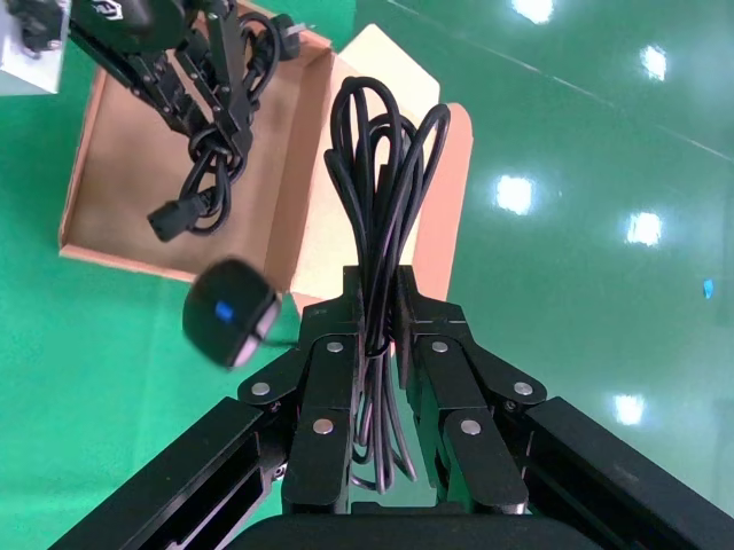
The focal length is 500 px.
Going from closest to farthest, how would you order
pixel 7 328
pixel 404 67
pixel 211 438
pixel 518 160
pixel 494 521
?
pixel 494 521
pixel 211 438
pixel 7 328
pixel 404 67
pixel 518 160

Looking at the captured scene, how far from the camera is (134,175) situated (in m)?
0.415

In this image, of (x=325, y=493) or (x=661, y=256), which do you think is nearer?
(x=325, y=493)

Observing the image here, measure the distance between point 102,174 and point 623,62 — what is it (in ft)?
2.471

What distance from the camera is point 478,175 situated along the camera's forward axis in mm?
623

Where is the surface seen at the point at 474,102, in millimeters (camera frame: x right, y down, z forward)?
(131, -212, 620)

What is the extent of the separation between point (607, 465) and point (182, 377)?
41.0 cm

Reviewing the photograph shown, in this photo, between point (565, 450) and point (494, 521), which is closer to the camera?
point (494, 521)

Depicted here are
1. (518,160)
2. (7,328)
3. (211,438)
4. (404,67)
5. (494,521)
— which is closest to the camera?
(494,521)

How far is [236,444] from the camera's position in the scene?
0.291ft

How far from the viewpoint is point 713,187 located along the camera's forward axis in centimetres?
90.7

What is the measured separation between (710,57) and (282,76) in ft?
2.723

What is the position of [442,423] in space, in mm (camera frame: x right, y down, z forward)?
(14, 28, 96)

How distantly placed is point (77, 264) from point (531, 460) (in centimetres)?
40.2

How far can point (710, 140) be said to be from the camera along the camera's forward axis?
2.956 feet

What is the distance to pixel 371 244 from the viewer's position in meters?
0.146

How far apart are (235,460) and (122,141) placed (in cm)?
39.5

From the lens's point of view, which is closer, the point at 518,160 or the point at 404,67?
the point at 404,67

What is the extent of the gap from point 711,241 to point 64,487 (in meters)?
1.025

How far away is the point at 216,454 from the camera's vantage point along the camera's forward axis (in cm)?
8.4

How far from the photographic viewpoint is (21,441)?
14.61 inches

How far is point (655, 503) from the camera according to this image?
7.7 centimetres

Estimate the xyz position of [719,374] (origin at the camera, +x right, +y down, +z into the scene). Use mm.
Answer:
(639, 180, 919)
